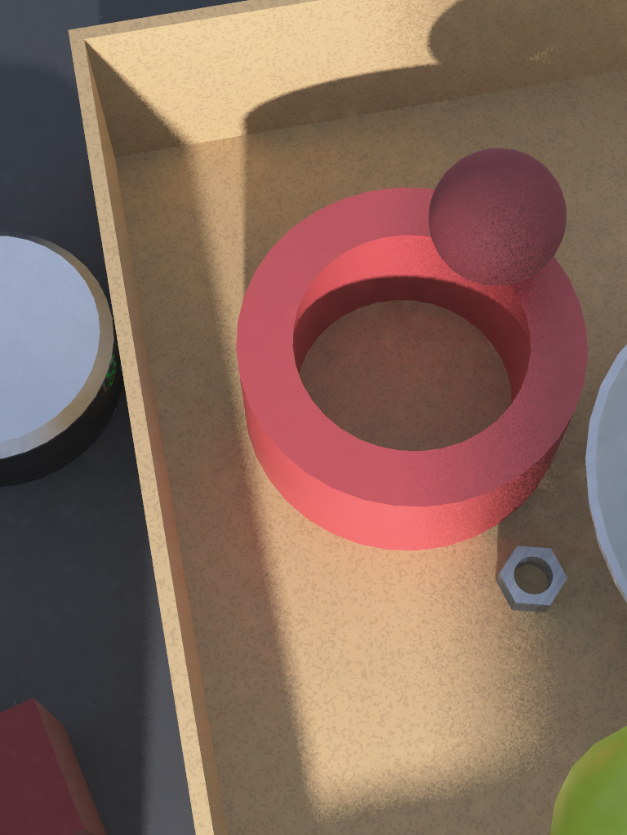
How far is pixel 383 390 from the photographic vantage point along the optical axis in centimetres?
48.9

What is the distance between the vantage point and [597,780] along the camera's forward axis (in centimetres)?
34.0

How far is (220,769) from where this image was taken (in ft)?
1.45

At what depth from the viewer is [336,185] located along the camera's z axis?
1.707 ft

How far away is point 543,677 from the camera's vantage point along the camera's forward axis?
1.482ft

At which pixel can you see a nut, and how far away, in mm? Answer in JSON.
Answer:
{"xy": [540, 561], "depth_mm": 459}

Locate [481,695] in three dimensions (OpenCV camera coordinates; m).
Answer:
(0.054, 0.090, 0.450)

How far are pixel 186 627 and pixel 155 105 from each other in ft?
0.64

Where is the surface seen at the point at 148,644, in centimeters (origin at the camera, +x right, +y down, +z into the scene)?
(-5.4, 7.5, 46.0)

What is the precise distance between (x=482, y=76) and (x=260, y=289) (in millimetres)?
139

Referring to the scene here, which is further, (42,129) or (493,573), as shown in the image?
(42,129)

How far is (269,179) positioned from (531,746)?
226mm

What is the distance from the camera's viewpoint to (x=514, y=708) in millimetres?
448

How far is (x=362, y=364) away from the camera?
0.49 m

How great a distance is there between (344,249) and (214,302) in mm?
67

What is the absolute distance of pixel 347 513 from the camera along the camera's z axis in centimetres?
44.3

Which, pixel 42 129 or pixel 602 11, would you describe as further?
pixel 42 129
